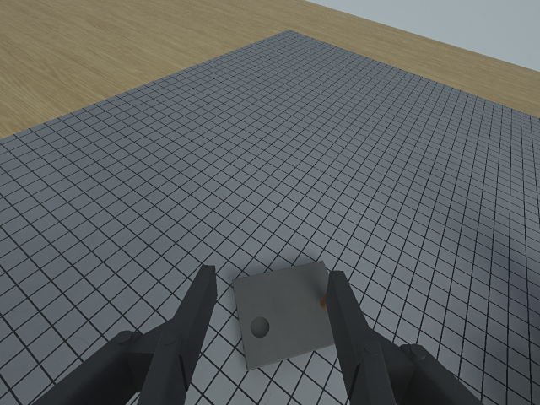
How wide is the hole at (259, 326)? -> 1.6 cm
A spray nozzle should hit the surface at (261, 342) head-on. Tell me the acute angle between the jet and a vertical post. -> 0 degrees
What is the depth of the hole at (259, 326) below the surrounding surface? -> 0.5 cm
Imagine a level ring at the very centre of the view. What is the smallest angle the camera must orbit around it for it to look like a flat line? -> 51 degrees
